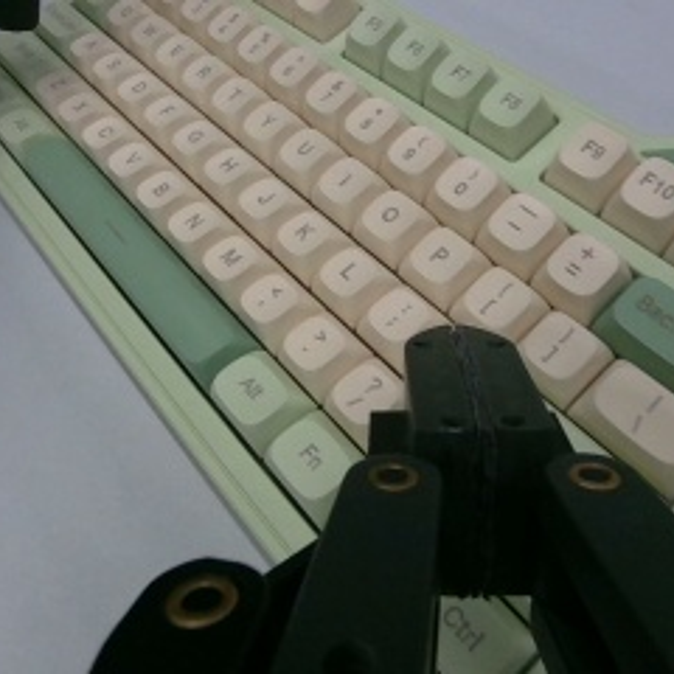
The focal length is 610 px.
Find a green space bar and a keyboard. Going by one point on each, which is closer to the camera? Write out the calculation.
Green space bar: at (192, 321), depth ≈ 15.9 cm
Keyboard: at (299, 189), depth ≈ 18.0 cm
Comparison: 15.9 < 18.0
Closer: green space bar
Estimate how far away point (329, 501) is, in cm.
13.2
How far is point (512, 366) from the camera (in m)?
0.093
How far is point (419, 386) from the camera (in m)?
0.088
